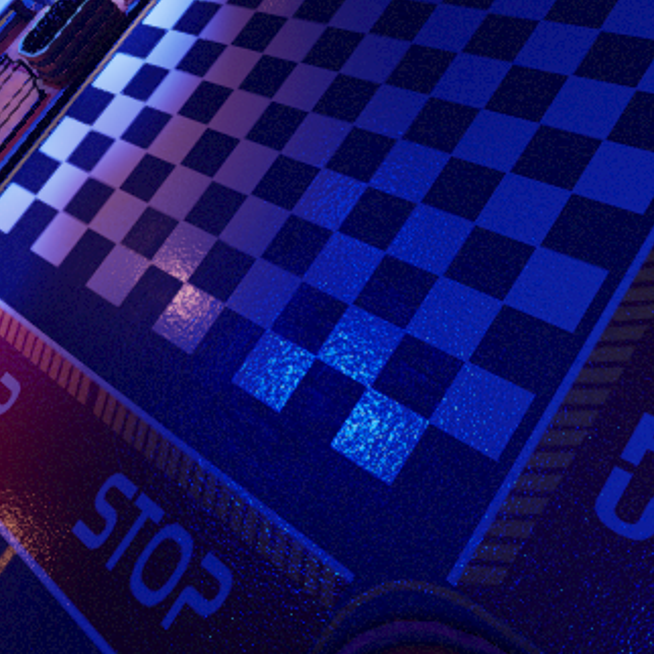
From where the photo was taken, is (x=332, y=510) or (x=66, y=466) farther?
(x=66, y=466)

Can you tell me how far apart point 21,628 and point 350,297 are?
21.2ft

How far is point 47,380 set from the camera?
34.3 feet

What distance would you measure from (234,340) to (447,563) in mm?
4234

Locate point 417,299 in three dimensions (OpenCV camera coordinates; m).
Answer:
(1.20, -0.39, 8.97)

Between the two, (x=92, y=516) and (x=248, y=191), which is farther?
(x=248, y=191)

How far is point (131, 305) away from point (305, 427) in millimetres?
3880

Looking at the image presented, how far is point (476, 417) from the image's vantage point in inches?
318

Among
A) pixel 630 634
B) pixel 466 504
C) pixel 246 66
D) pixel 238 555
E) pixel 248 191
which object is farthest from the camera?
pixel 246 66

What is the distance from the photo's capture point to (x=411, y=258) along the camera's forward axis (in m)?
9.26

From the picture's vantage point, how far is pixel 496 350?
8.34 meters

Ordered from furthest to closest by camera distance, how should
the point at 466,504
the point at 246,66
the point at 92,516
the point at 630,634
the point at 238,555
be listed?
the point at 246,66 → the point at 92,516 → the point at 238,555 → the point at 466,504 → the point at 630,634

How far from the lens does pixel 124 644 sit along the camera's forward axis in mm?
8248

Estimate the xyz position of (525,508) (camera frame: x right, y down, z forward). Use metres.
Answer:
(2.17, 2.00, 7.50)

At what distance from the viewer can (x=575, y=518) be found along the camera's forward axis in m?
7.31

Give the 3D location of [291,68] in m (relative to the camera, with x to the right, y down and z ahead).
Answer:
(-0.68, -4.74, 11.67)

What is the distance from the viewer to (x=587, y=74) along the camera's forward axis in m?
9.60

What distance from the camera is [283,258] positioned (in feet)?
32.7

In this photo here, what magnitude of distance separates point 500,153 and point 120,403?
266 inches

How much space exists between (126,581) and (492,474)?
16.2 ft

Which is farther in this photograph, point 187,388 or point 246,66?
point 246,66

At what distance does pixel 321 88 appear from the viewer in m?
11.2

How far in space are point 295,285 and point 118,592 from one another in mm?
4866
